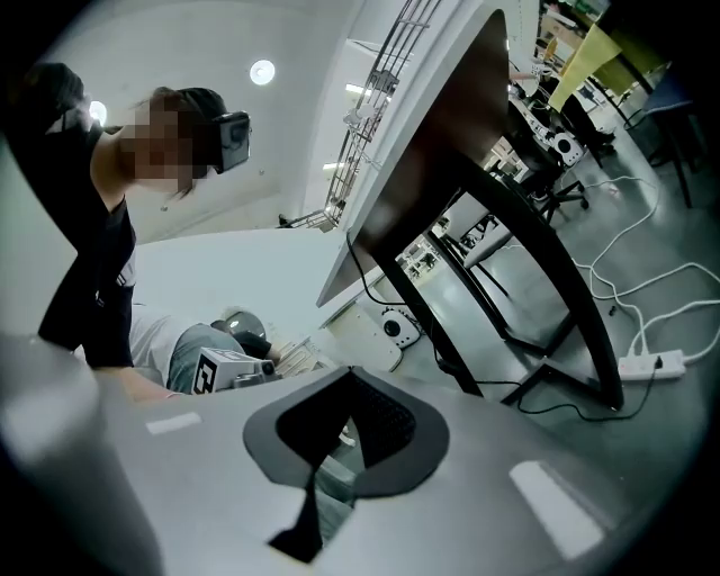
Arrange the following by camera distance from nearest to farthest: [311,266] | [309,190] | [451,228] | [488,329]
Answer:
1. [488,329]
2. [451,228]
3. [311,266]
4. [309,190]

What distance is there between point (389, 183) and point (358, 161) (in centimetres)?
448.0

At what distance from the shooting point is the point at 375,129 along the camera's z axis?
287.1cm

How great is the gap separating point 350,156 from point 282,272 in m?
3.482

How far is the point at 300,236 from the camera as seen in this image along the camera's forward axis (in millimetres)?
2457

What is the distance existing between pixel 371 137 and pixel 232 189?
4330 mm

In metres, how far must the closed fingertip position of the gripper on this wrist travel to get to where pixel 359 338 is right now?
1.371

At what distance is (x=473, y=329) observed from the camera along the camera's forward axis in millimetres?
1042

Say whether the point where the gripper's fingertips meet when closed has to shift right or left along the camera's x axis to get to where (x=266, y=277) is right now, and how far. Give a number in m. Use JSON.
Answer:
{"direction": "left", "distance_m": 1.102}

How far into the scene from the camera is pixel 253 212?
532.6cm

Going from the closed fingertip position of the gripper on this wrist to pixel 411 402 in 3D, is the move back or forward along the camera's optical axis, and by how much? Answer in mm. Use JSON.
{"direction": "back", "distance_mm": 44}

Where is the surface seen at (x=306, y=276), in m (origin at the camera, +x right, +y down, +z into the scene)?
(-0.646, -0.067, 2.159)

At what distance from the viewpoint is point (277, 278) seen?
2.000 m

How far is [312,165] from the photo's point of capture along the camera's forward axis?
4776 millimetres

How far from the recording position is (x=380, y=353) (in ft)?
4.603

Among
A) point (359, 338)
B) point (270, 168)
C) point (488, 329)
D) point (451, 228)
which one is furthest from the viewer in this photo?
point (270, 168)

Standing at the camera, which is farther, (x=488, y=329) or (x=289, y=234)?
(x=289, y=234)

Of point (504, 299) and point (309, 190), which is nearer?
point (504, 299)

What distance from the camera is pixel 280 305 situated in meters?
1.849

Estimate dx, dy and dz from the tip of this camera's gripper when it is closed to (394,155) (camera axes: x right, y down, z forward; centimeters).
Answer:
(4.9, -19.3, 5.5)

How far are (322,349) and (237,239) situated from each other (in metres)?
1.886

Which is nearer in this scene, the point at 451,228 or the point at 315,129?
the point at 451,228

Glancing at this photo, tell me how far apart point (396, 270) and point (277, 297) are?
176.8 centimetres

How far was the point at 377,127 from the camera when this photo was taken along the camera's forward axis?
254.1 cm

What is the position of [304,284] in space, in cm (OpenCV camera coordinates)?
(-65.6, 3.5, 209.3)

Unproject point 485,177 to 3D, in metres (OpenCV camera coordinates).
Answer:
(0.223, -0.180, 0.224)

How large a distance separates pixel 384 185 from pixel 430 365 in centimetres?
133.3
